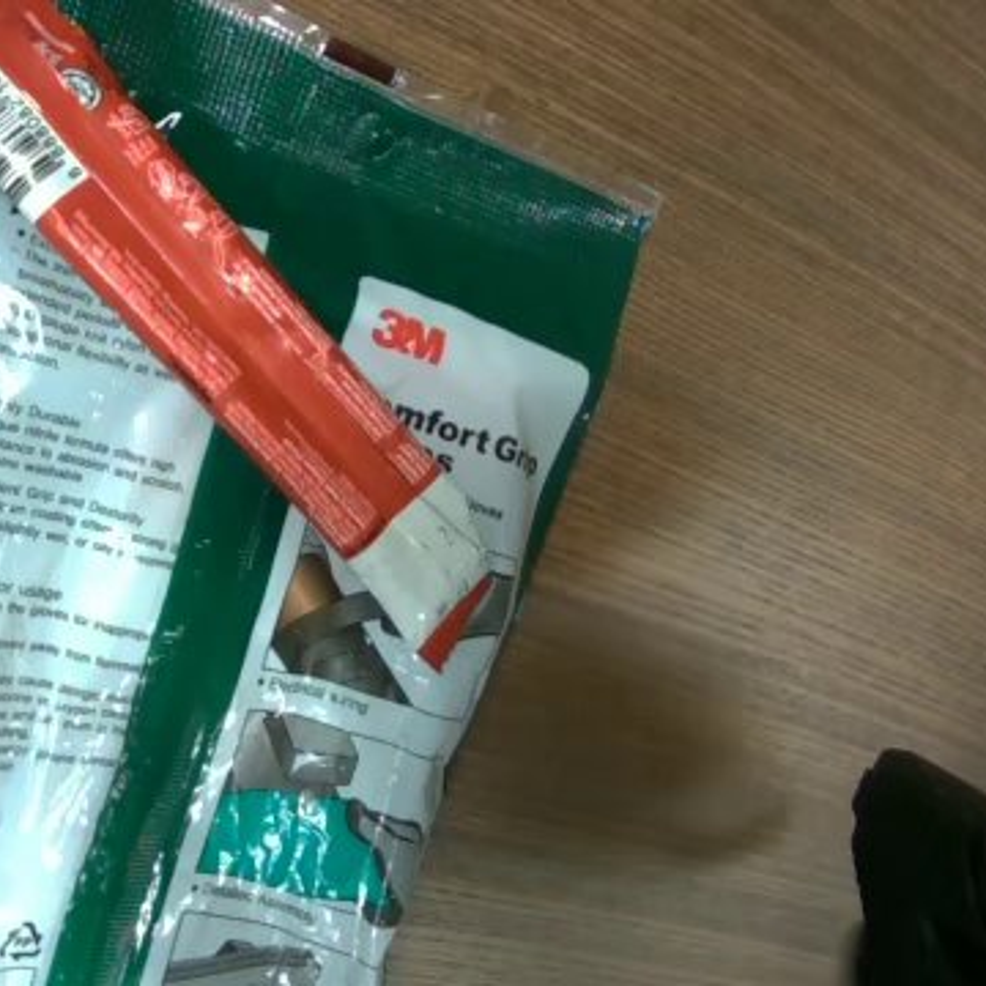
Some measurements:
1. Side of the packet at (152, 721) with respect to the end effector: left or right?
left
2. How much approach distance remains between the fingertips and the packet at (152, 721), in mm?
71
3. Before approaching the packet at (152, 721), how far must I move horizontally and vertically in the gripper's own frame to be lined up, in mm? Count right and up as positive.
[-48, -48]
